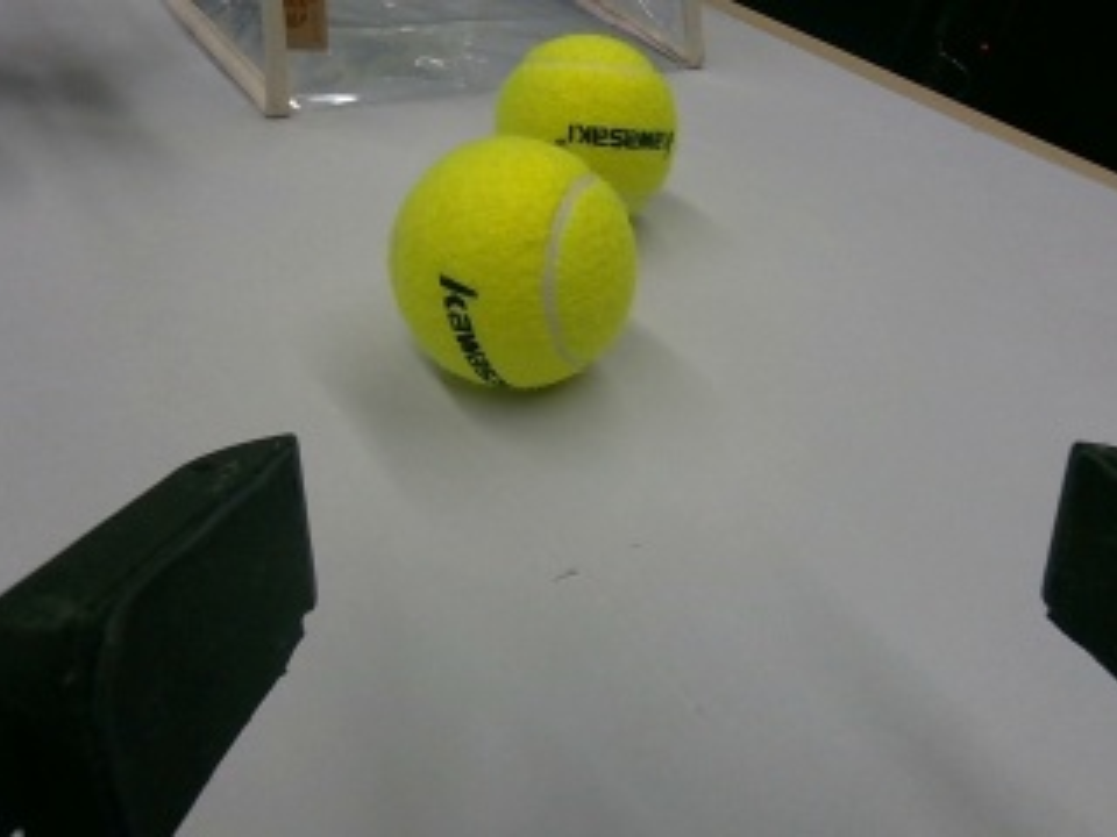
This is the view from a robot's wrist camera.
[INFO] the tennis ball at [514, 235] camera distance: 17.6 centimeters
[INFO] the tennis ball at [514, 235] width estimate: 6.1 centimeters
